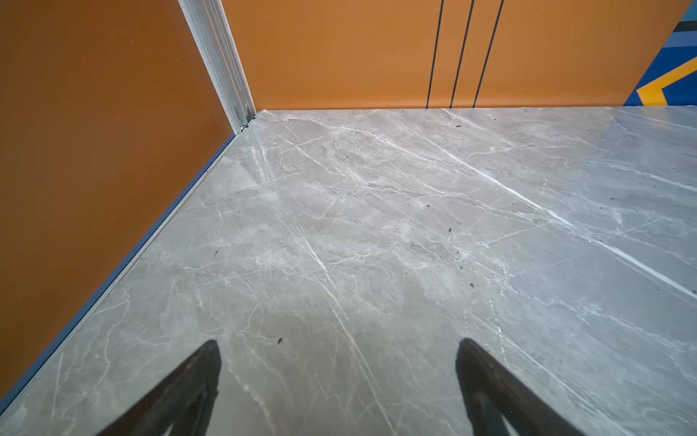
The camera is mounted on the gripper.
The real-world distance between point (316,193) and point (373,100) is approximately 24.0 cm.
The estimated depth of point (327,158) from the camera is 32.1 cm.
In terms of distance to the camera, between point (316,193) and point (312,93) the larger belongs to point (312,93).
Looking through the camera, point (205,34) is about 38.9 cm away.
